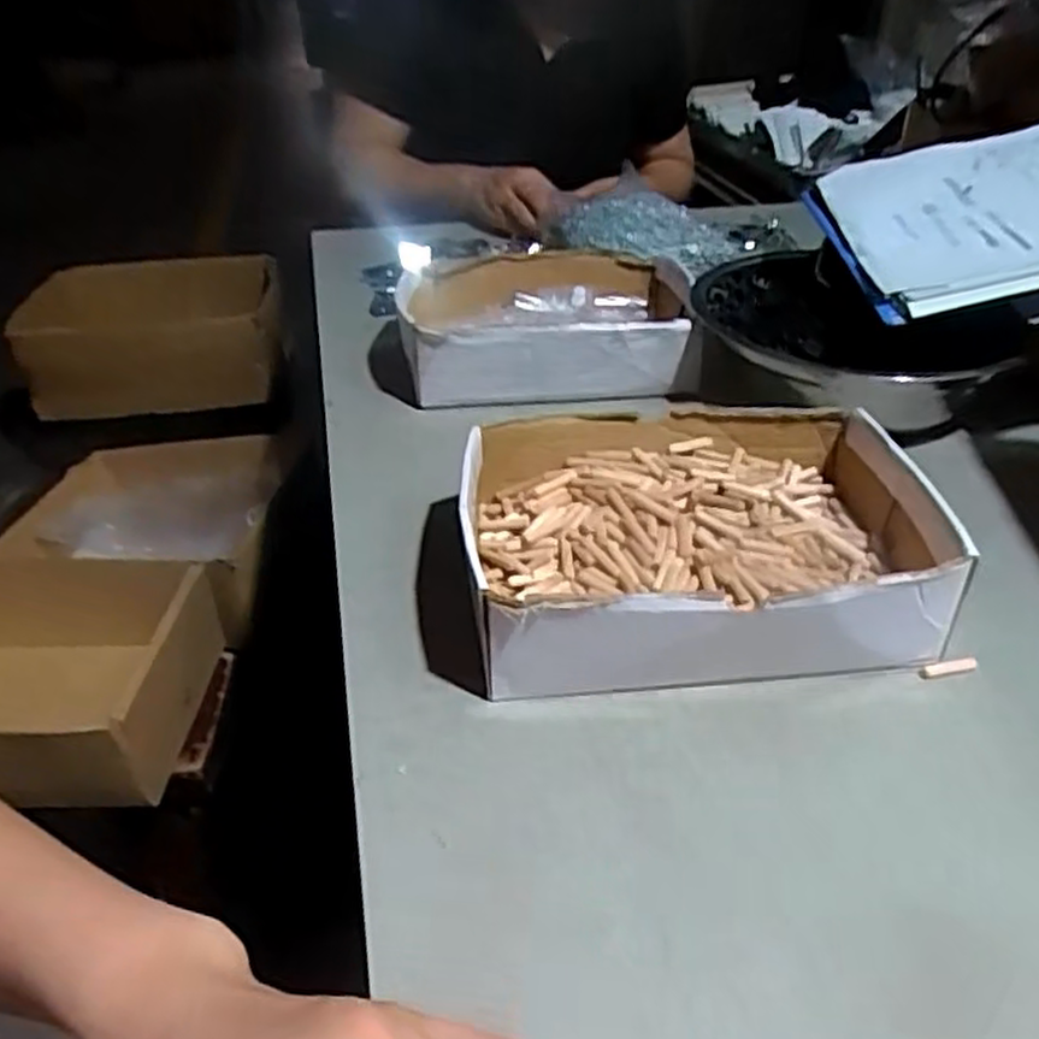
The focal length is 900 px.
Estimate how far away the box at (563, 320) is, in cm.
77.5
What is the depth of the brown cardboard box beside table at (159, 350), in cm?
134.4
